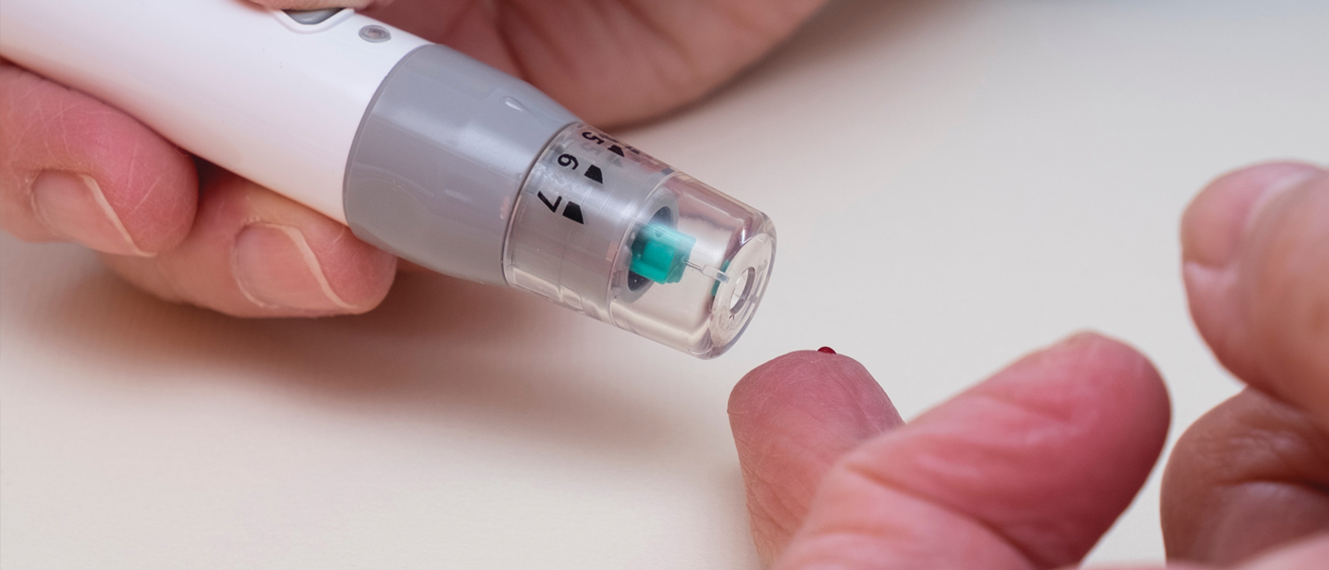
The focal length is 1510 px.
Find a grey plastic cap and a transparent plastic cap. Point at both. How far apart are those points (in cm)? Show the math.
Grey plastic cap: pixel (445, 162), depth ≈ 12.7 cm
Transparent plastic cap: pixel (637, 243), depth ≈ 12.7 cm
Difference across the image ≈ 1.8 cm
Depth difference = 12.7 - 12.7 = 0.0 cm
Straight-line distance = sqrt(difference across the image^2 + depth difference^2) = sqrt(1.8^2 + 0.0^2) = 1.8 cm
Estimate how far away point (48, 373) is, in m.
0.141
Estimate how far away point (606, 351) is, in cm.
14.9
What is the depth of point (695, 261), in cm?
12.7
